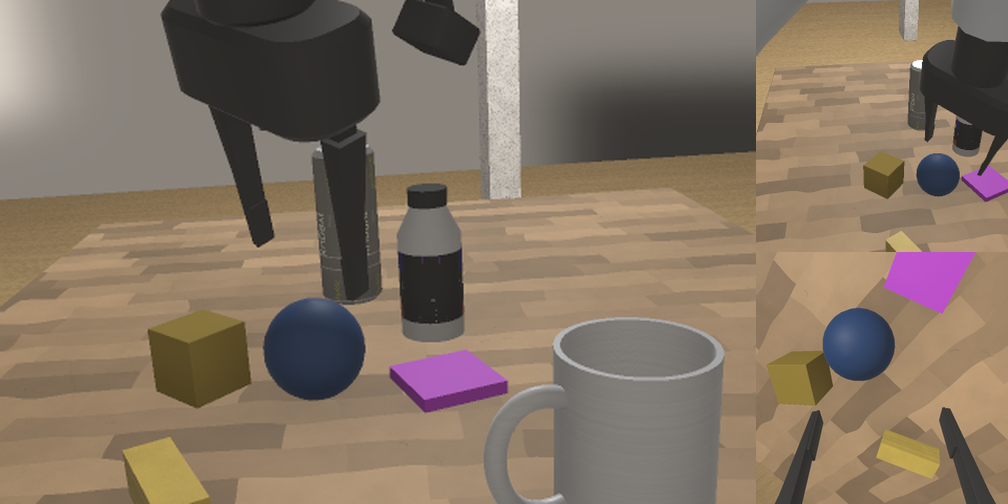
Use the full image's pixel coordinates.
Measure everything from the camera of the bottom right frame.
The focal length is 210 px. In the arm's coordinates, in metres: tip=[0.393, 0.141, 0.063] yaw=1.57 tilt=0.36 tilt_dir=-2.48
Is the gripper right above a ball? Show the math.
Ball: pixel (858, 344)
Where the gripper would land: (899, 361)
Gap right in the image ≈ -0.025 m
Gap up in the image ≈ 0.036 m
Image right, in the arm's axes = (cos(yaw), sin(yaw)) = (cos(1.57), sin(1.57)) = (0.001, 1.000)
Image up, in the arm's axes = (-sin(yaw), cos(yaw)) = (-1.000, 0.001)
Move = gap right × image right + gap up × image up = -0.025 × (0.001, 1.000) + 0.036 × (-1.000, 0.001) = (-0.036, -0.025) m
Target = tip + move = (0.393, 0.141) + (-0.036, -0.025) = (0.357, 0.116) m
Distance to move = √((-0.036)² + (-0.025)²) = 0.044 m
Lined up (within 0.02 m)? 0.044 ≥ 0.02, so no
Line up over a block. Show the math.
Block: pixel (801, 377)
Where the gripper would land: (899, 361)
Gap right in the image ≈ -0.094 m
Gap up in the image ≈ -0.005 m
Image right, in the arm's axes = (cos(yaw), sin(yaw)) = (cos(1.57), sin(1.57)) = (0.001, 1.000)
Image up, in the arm's axes = (-sin(yaw), cos(yaw)) = (-1.000, 0.001)
Move = gap right × image right + gap up × image up = -0.094 × (0.001, 1.000) + (-0.005) × (-1.000, 0.001) = (0.005, -0.094) m
Target = tip + move = (0.393, 0.141) + (0.005, -0.094) = (0.398, 0.047) m
Distance to move = √(0.005² + (-0.094)²) = 0.094 m
Lined up to begin with (within 0.02 m)? 0.094 ≥ 0.02, so no
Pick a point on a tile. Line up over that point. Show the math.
Tile: pixel (928, 276)
Where the gripper would land: (899, 361)
Gap right in the image ≈ 0.024 m
Gap up in the image ≈ 0.082 m
Image right, in the arm's axes = (cos(yaw), sin(yaw)) = (cos(1.57), sin(1.57)) = (0.001, 1.000)
Image up, in the arm's axes = (-sin(yaw), cos(yaw)) = (-1.000, 0.001)
Move = gap right × image right + gap up × image up = 0.024 × (0.001, 1.000) + 0.082 × (-1.000, 0.001) = (-0.082, 0.024) m
Target = tip + move = (0.393, 0.141) + (-0.082, 0.024) = (0.311, 0.165) m
Distance to move = √((-0.082)² + 0.024²) = 0.085 m
Lined up to begin with (within 0.02 m)? 0.085 ≥ 0.02, so no
